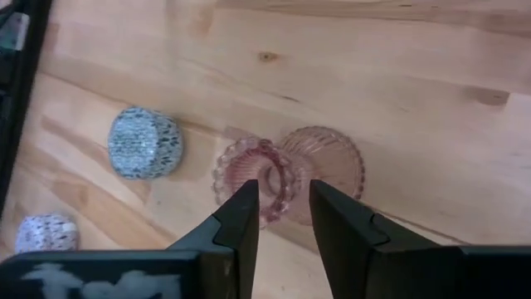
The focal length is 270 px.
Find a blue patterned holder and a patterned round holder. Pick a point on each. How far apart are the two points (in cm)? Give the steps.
Blue patterned holder: pixel (144, 142), depth: about 21.3 cm
Patterned round holder: pixel (46, 231), depth: about 28.4 cm
Difference across the image: about 16.5 cm
Depth difference = 28.4 - 21.3 = 7.1 cm
Straight-line distance = sqrt(difference across the image^2 + depth difference^2) = sqrt(16.5^2 + 7.1^2) = 18.0 cm
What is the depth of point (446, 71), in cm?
15.8
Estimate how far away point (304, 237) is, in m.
0.190
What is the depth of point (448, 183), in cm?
15.4
